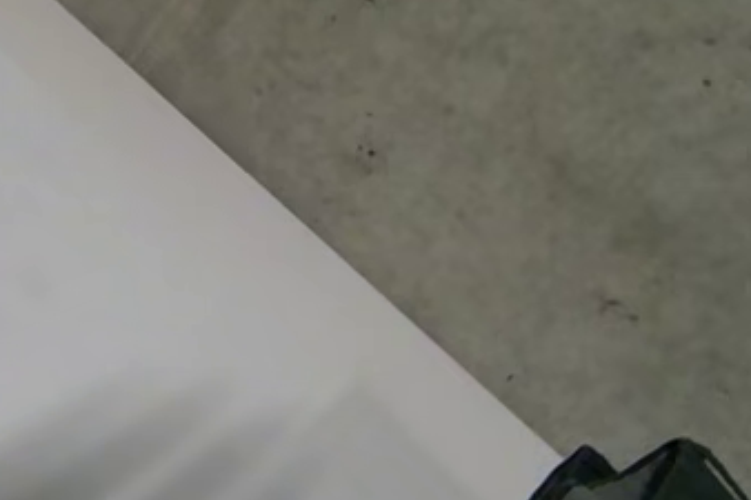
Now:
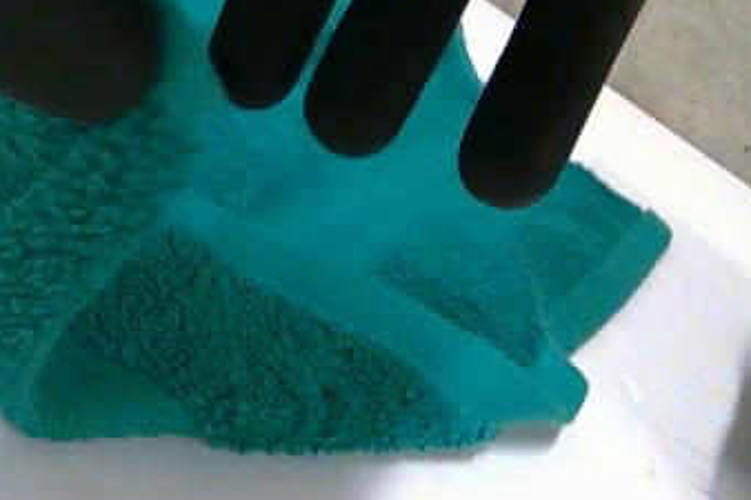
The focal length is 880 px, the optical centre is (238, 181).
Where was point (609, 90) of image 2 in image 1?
[396, 310]
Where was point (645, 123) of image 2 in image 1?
[423, 346]
